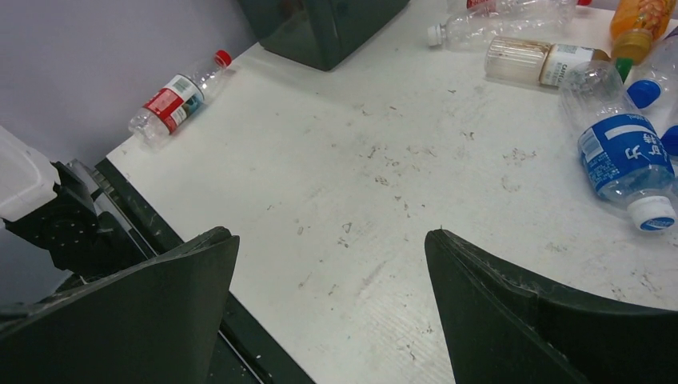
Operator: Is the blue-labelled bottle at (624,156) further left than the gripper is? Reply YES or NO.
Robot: NO
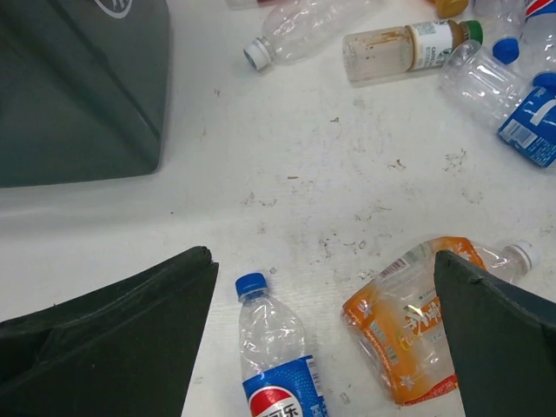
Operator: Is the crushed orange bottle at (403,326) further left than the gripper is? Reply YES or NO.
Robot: NO
